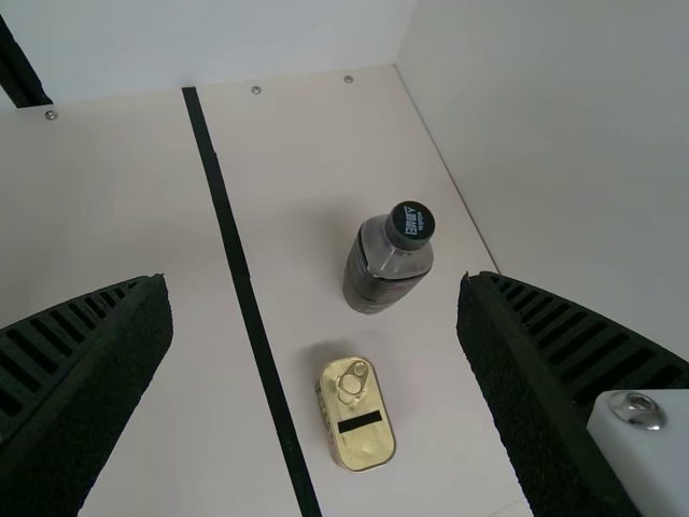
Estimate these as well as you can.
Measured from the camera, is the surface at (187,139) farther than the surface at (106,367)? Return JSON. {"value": true}
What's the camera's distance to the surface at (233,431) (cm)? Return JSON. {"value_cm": 41.1}
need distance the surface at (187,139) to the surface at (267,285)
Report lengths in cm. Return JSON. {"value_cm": 22.3}
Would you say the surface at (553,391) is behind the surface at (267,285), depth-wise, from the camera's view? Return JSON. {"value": false}
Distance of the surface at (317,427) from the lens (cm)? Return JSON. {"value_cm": 42.7}
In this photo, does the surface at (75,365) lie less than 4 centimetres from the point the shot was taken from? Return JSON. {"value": false}
